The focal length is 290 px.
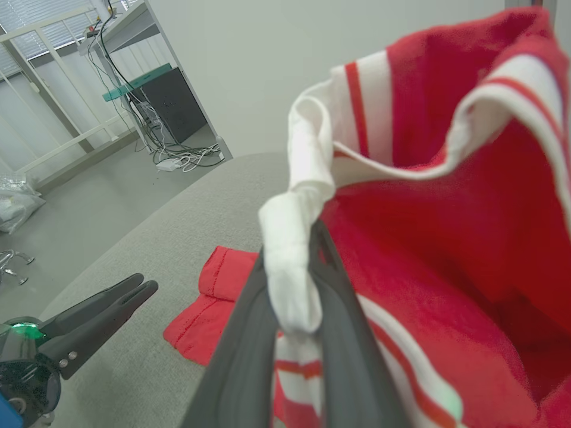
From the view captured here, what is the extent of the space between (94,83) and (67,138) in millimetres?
513

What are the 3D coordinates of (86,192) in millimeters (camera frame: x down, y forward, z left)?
(-157, 2120, 1431)

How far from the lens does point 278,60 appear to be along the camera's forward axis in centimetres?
75.6

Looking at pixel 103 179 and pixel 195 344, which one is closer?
pixel 195 344

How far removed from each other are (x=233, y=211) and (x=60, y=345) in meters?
0.254

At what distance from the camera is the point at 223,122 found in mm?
1110

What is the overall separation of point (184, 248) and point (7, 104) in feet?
8.980

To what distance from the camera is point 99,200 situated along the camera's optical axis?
188.1 cm

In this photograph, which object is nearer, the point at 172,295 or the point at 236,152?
the point at 172,295

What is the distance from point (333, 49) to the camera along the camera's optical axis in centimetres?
63.9

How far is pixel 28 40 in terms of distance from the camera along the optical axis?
2.110 meters

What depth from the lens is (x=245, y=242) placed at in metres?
0.343

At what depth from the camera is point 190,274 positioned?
1.104 feet

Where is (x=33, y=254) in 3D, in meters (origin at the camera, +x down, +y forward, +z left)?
(0.219, 1.576, 1.353)

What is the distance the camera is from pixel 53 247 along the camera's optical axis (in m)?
1.575

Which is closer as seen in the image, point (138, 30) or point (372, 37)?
point (372, 37)

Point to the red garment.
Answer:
[457, 237]

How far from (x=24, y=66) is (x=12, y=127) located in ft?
1.509
